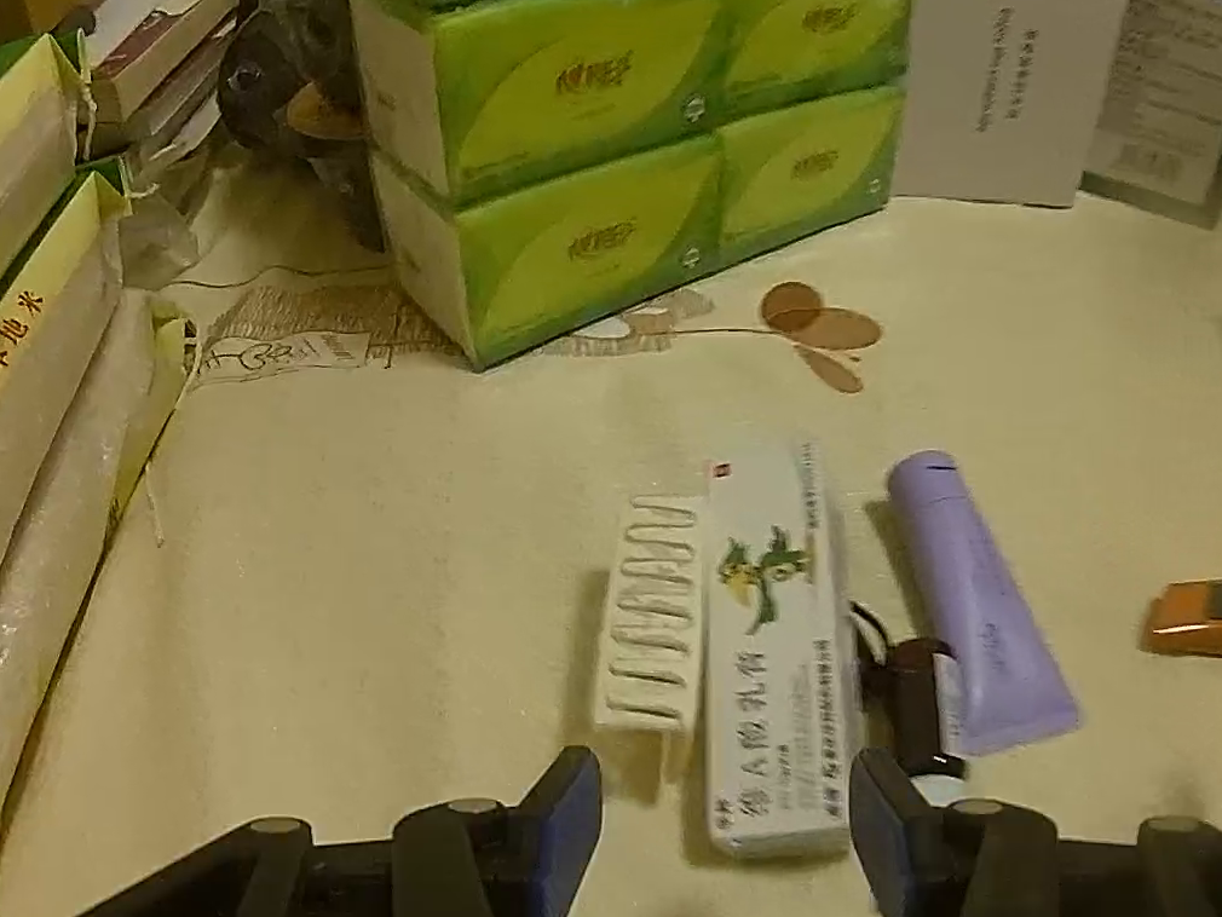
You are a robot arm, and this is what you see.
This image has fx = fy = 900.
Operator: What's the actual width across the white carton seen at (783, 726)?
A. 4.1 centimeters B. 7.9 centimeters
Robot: A
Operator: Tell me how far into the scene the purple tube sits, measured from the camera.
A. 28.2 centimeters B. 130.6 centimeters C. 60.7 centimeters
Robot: A
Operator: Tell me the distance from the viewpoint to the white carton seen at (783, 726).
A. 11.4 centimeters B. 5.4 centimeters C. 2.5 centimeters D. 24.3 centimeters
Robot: D
